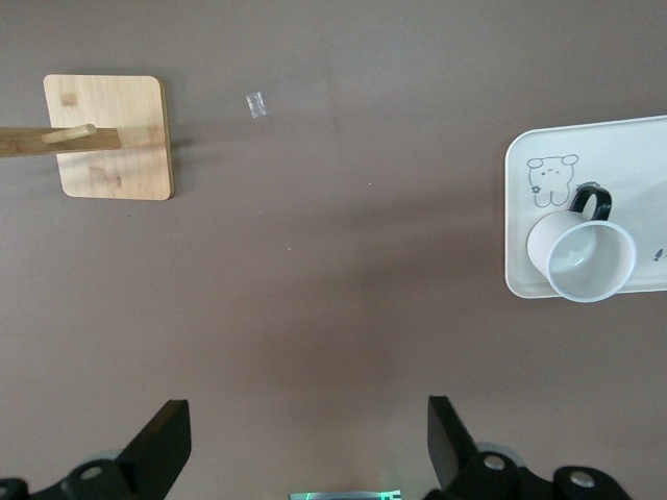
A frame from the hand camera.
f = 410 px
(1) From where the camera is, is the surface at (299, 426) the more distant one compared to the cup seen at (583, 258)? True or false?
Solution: True
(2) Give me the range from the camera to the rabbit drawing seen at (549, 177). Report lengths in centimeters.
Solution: 50.2 centimeters
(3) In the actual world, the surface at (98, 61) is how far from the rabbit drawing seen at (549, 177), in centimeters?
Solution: 59.7 centimeters
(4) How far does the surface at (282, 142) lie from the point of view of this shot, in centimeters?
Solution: 52.6 centimeters
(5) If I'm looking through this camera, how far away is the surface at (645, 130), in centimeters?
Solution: 47.2 centimeters
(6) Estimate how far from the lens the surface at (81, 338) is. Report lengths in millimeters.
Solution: 654 millimeters
